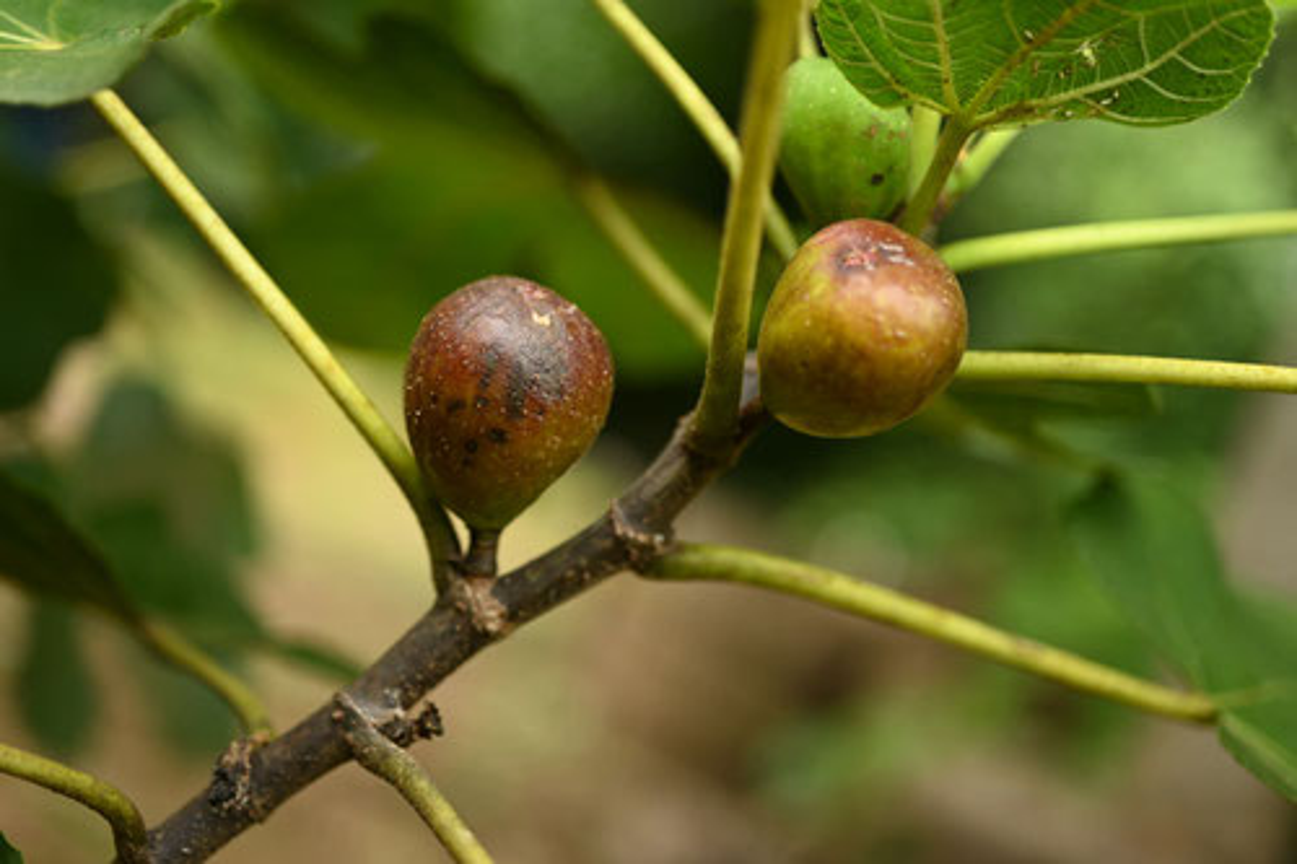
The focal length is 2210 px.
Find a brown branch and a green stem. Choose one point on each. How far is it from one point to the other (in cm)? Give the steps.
Brown branch: pixel (455, 644), depth ≈ 38.8 cm
Green stem: pixel (929, 624), depth ≈ 41.2 cm
Difference in the image plane ≈ 8.7 cm
Depth difference = 41.2 − 38.8 = 2.4 cm
Straight-line distance = √(difference in the image plane² + depth difference²) = √(8.7² + 2.4²) = 9.0 cm
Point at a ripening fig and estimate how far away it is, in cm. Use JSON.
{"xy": [504, 395], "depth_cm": 36.6}
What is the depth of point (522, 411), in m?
0.367
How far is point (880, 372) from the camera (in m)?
0.348
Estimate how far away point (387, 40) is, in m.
0.517
